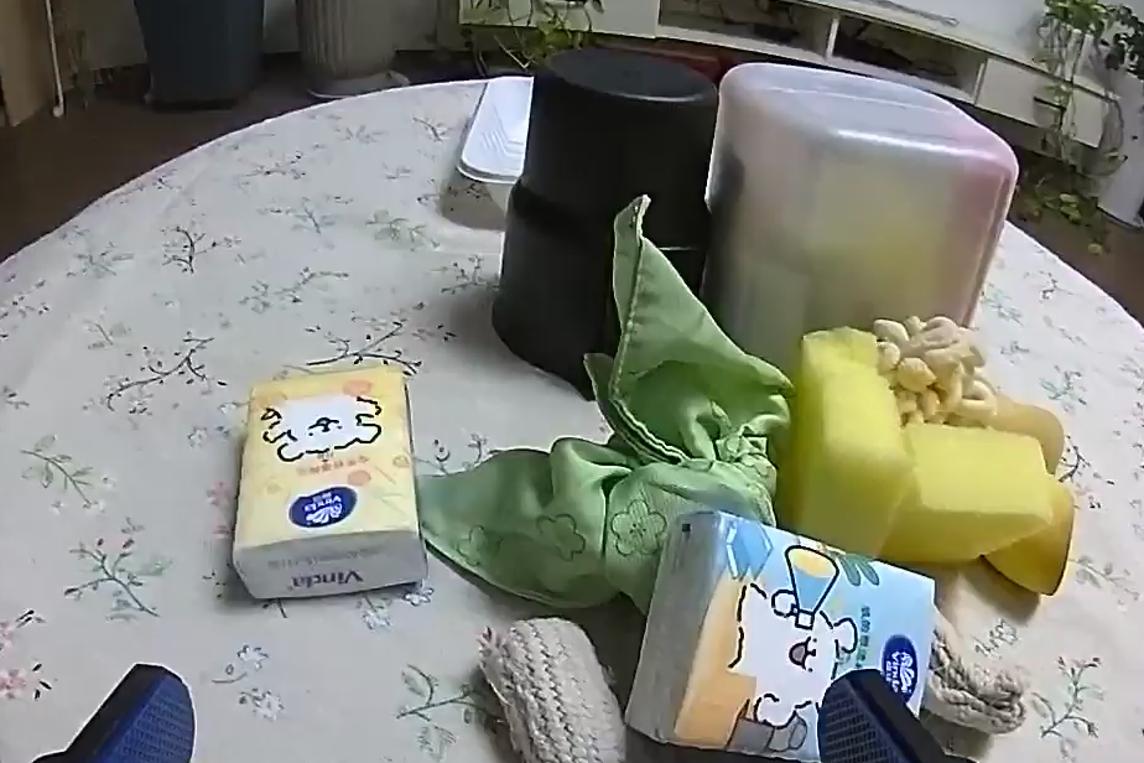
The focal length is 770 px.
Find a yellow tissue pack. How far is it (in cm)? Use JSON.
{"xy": [326, 519], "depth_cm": 20.5}
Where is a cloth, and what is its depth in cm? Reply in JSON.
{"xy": [567, 524], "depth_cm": 19.5}
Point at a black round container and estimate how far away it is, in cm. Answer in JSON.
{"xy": [622, 128], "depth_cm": 23.8}
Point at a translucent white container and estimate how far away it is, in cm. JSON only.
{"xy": [856, 195], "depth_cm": 22.1}
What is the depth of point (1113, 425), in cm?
30.2
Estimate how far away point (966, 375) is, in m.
0.226
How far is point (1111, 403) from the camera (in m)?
0.317
